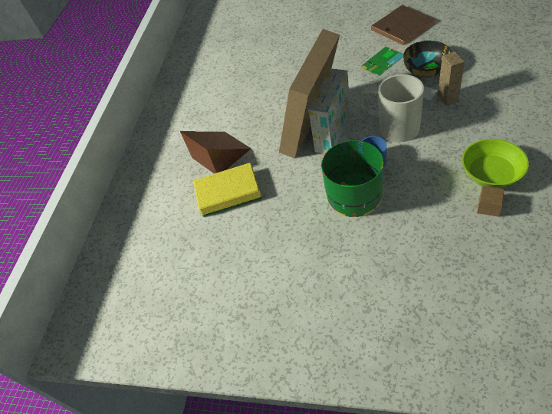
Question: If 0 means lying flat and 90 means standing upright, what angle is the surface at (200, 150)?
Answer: 89°

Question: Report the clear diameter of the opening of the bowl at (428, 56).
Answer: 9.1 centimeters

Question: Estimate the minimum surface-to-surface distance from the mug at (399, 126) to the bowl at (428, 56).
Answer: 9.7 centimeters

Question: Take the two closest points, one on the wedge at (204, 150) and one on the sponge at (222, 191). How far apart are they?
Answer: 1.5 centimeters

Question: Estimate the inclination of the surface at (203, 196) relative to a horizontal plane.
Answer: 0°

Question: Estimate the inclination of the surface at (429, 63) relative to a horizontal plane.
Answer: 1°

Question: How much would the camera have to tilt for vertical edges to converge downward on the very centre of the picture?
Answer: 38°

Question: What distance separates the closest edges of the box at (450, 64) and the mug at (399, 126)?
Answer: 6.6 centimeters

